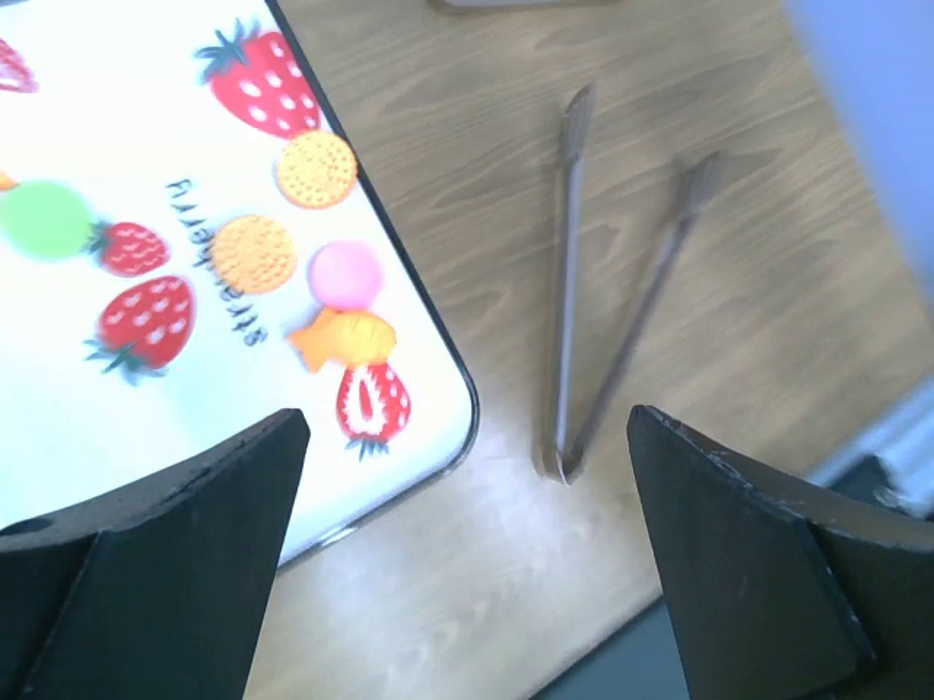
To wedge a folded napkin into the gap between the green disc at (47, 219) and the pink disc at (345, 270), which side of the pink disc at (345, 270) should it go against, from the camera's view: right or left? left
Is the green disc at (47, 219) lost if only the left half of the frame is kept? no
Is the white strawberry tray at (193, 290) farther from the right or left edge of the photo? right
